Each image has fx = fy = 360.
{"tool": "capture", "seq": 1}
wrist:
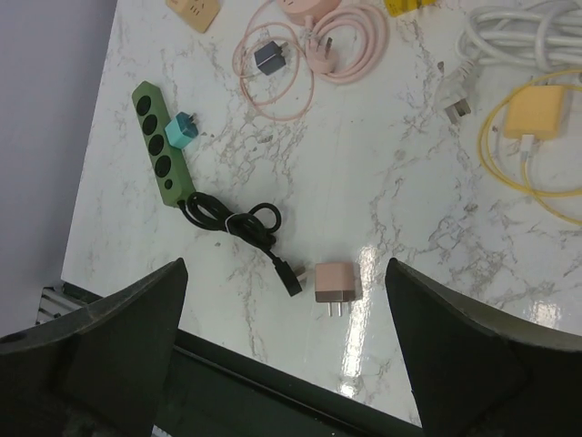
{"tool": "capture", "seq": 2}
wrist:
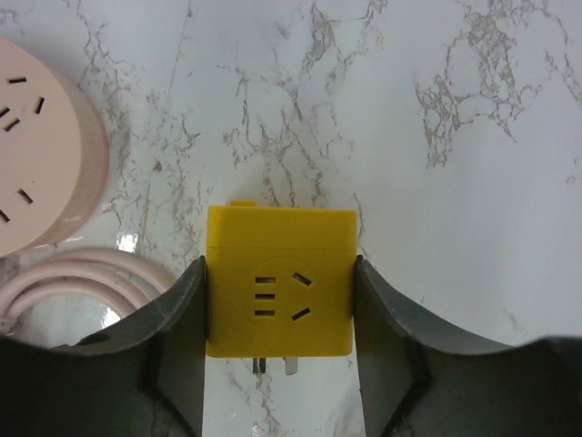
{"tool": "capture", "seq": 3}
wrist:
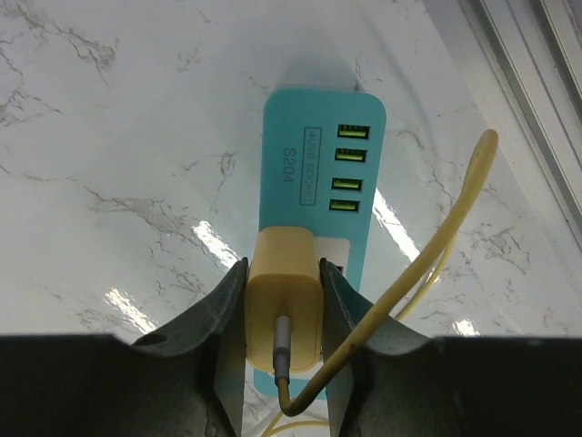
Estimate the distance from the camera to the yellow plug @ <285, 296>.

121 mm

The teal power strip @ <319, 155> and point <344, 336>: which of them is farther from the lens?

The teal power strip @ <319, 155>

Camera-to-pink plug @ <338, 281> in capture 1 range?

394 mm

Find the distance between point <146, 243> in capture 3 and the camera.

195 mm

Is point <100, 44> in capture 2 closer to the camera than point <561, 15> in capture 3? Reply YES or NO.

NO

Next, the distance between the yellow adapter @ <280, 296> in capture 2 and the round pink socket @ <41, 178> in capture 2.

118 mm

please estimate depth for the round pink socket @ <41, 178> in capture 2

155 mm

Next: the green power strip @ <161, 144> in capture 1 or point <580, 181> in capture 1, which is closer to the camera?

Point <580, 181> in capture 1

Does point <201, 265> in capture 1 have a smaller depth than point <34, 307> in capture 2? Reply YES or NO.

NO

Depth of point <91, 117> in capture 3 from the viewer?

171 mm

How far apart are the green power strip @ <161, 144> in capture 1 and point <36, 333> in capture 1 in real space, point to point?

546 mm

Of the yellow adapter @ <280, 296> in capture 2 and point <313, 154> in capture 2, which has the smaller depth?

The yellow adapter @ <280, 296> in capture 2

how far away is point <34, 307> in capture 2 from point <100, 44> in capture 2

141 mm

